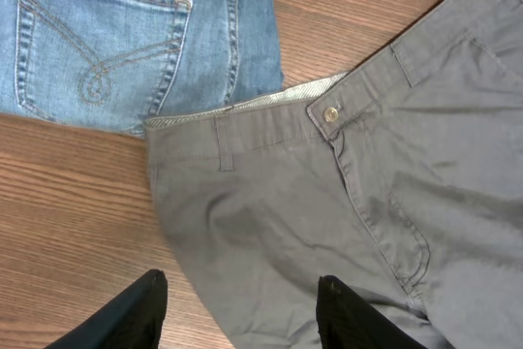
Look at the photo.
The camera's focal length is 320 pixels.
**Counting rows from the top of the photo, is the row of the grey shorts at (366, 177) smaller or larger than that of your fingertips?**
smaller

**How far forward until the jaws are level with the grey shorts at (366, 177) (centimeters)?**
around 22.4 centimeters

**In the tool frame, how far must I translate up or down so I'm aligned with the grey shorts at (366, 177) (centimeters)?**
down: 7.5 centimeters

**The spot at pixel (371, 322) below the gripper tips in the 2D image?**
yes

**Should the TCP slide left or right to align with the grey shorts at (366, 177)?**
right

